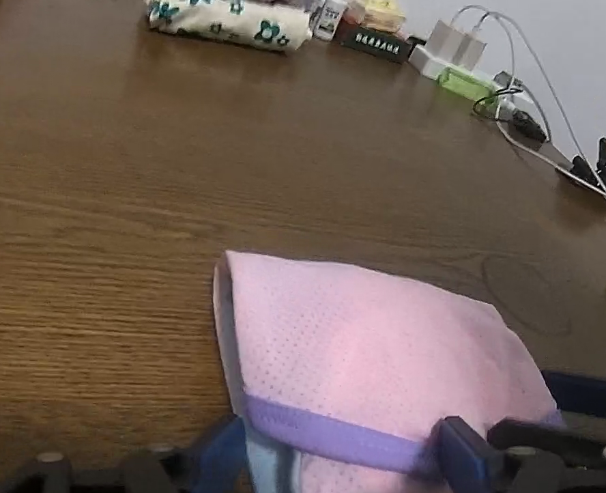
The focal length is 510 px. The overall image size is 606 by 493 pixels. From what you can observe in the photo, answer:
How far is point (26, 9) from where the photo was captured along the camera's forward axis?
16.85 inches

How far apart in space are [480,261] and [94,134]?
0.846ft

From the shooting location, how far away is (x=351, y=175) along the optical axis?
13.72 inches

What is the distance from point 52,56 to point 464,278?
1.156ft

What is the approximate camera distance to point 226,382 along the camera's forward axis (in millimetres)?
176

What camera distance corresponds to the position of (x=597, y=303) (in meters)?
0.34

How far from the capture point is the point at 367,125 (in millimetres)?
439

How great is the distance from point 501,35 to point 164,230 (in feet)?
2.56

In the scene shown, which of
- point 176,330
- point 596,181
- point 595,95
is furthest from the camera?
point 595,95

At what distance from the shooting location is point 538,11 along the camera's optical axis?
766 mm

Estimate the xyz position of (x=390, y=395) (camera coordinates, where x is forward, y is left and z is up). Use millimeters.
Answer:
(156, -28, -48)

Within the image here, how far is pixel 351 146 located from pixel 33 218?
24.9 cm

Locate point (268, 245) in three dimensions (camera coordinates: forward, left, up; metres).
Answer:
(0.254, 0.017, 0.001)

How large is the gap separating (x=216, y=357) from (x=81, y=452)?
2.57 inches

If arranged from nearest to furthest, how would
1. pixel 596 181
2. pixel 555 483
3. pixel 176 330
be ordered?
pixel 555 483 → pixel 176 330 → pixel 596 181

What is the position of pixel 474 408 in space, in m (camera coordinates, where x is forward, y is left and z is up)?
(0.164, -0.060, -0.056)

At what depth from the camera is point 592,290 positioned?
35.8 centimetres

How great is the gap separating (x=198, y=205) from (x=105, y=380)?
0.390 feet

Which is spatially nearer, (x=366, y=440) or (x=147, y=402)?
(x=366, y=440)

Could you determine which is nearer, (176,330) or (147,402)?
(147,402)

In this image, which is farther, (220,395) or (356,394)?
(220,395)

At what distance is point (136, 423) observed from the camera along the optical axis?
0.15m

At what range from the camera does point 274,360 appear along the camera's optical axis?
6.14 inches
